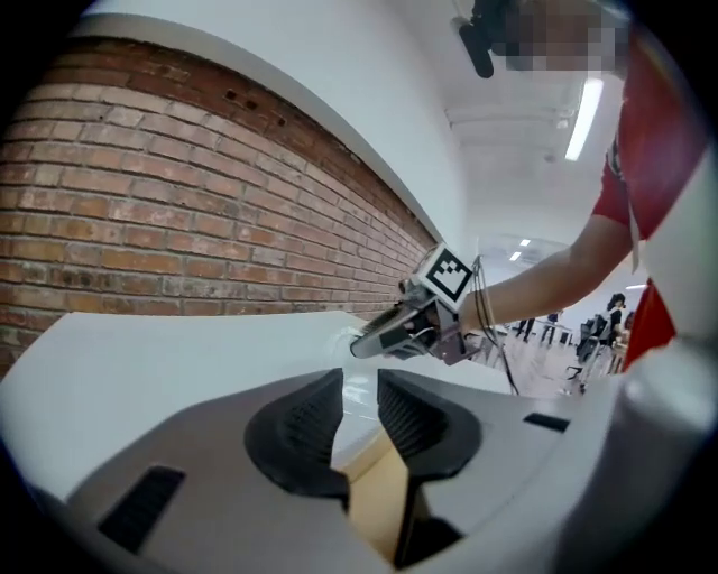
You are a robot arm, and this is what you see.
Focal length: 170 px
The distance from the camera to pixel (505, 225) is 246 centimeters.
The estimated depth of pixel (321, 242) from the camera is 70 centimeters.
The 3D distance between pixel (321, 242) and pixel (300, 141) comes to 41 centimeters.
The additional distance from the camera to pixel (393, 198), beyond pixel (376, 172), is 26 centimeters.
The scene depth at pixel (321, 246) is 70 centimeters.
Between pixel (414, 338) and pixel (300, 141), the lens is nearest to pixel (414, 338).
